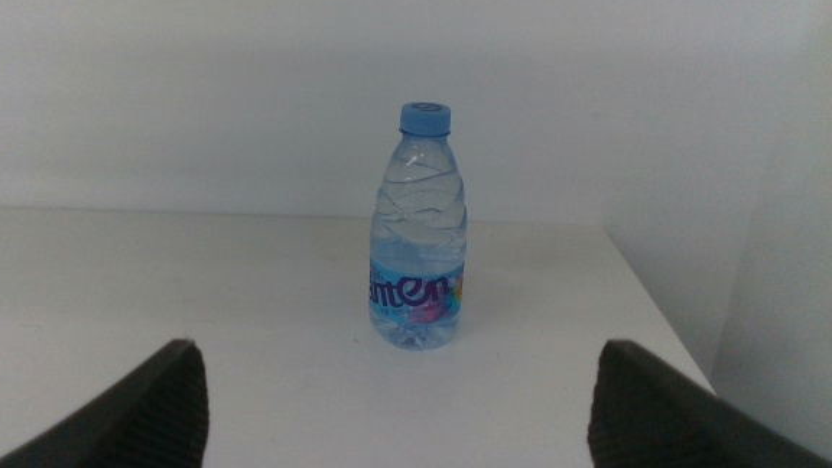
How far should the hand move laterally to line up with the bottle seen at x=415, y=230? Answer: 22 mm right
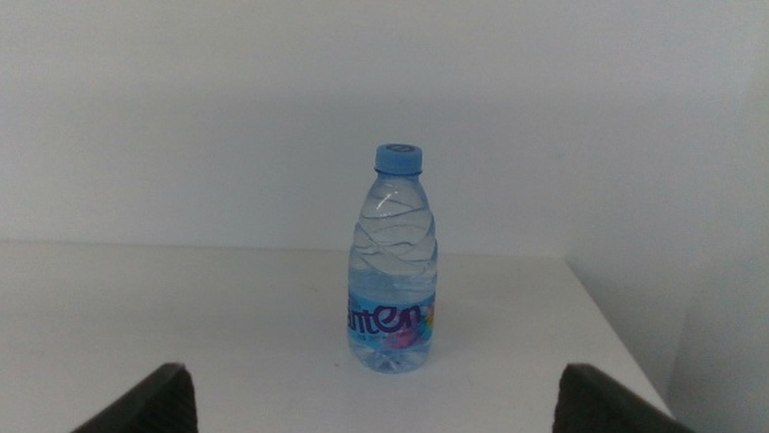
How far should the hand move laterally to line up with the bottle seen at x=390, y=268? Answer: 23 mm right
